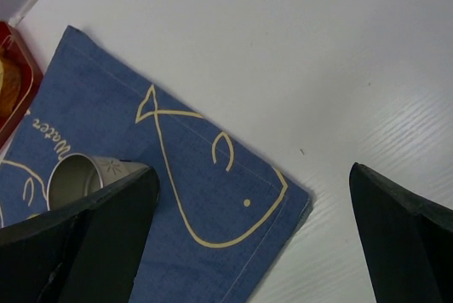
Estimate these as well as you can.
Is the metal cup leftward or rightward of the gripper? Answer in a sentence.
Measured against the claw, the metal cup lies left.
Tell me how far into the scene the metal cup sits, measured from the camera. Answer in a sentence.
In this image, the depth of the metal cup is roughly 347 mm.
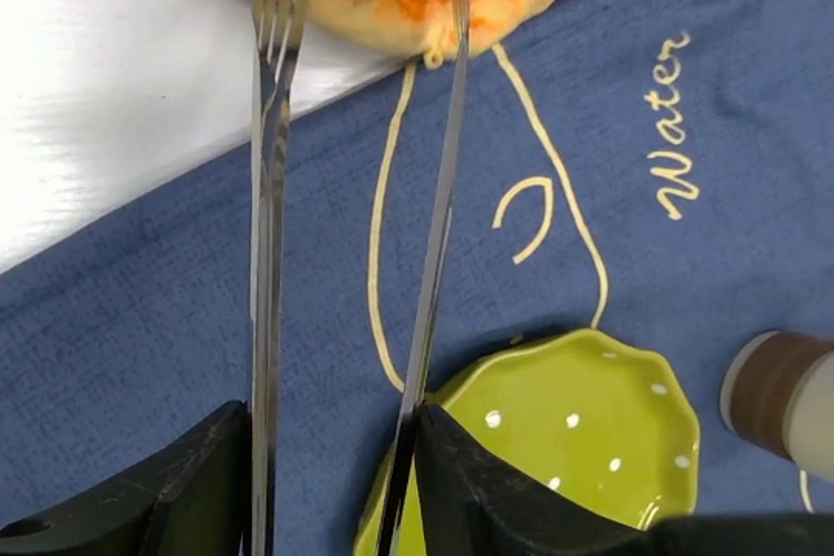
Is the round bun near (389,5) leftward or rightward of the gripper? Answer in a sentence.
Measured against the claw, the round bun near (389,5) lies right.
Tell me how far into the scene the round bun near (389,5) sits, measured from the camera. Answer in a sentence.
In this image, the depth of the round bun near (389,5) is roughly 184 mm.
